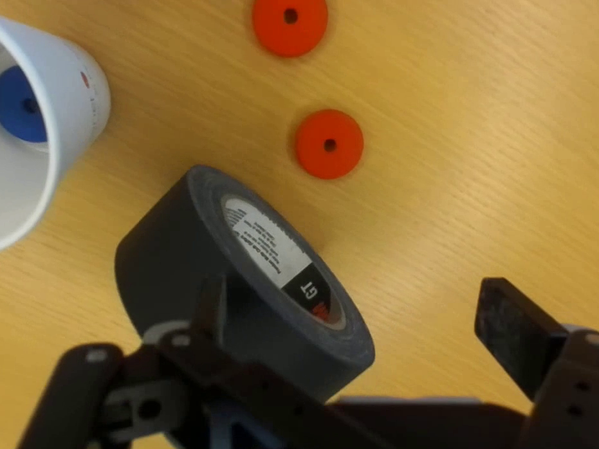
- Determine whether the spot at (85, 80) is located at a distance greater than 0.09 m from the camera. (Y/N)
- Y
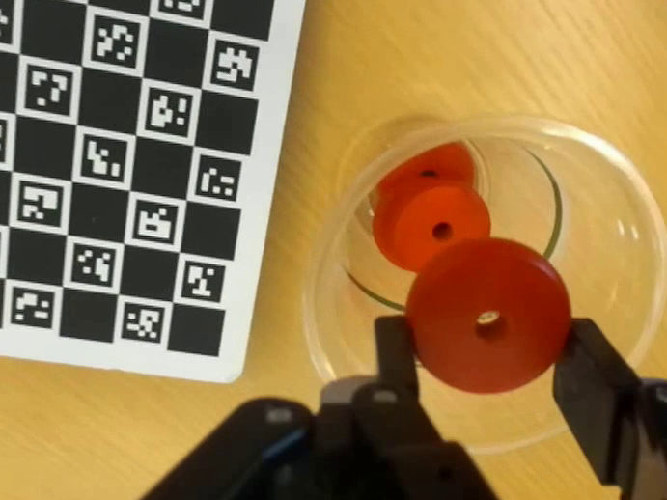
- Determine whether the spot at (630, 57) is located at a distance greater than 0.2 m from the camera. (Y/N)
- Y
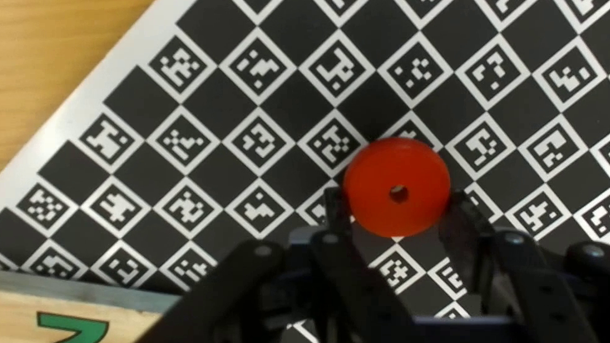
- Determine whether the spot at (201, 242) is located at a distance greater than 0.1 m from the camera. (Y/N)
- Y
